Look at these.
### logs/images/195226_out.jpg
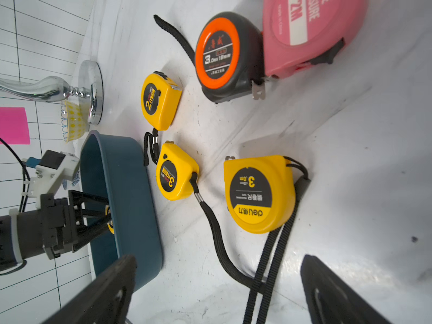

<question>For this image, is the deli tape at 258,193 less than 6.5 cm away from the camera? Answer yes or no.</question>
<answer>No.</answer>
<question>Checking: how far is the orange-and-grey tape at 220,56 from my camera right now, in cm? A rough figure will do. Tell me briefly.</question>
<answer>Somewhere near 14 cm.</answer>
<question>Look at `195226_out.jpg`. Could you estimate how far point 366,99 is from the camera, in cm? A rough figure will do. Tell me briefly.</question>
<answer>Depth: 11 cm.</answer>
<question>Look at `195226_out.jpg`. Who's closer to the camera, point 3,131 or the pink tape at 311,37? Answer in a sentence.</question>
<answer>The closer one is the pink tape at 311,37.</answer>
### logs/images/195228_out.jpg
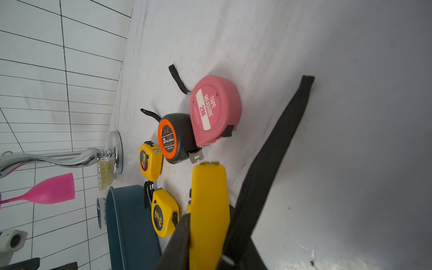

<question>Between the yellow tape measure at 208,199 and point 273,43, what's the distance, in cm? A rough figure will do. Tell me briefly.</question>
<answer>Roughly 12 cm in a straight line.</answer>
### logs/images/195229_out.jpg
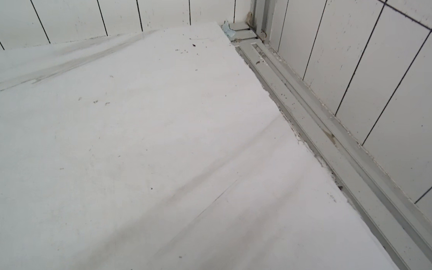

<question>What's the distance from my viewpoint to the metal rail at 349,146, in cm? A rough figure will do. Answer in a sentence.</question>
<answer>It's about 27 cm away.</answer>
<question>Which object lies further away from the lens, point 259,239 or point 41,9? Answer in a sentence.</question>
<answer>That's point 41,9.</answer>
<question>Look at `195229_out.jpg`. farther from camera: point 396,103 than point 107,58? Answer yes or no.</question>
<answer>No.</answer>
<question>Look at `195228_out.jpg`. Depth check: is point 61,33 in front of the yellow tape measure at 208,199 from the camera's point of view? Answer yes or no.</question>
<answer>No.</answer>
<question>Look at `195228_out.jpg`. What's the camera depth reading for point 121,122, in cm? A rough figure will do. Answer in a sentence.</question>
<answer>It's roughly 50 cm from the lens.</answer>
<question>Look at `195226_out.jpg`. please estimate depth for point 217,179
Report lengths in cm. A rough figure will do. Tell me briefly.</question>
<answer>Around 20 cm.</answer>
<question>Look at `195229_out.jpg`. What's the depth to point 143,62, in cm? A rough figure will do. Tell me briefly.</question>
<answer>35 cm or so.</answer>
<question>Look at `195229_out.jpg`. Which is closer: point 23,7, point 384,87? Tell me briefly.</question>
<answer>Point 384,87, I think.</answer>
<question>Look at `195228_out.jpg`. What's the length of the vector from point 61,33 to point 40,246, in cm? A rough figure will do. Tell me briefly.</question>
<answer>Somewhere around 76 cm.</answer>
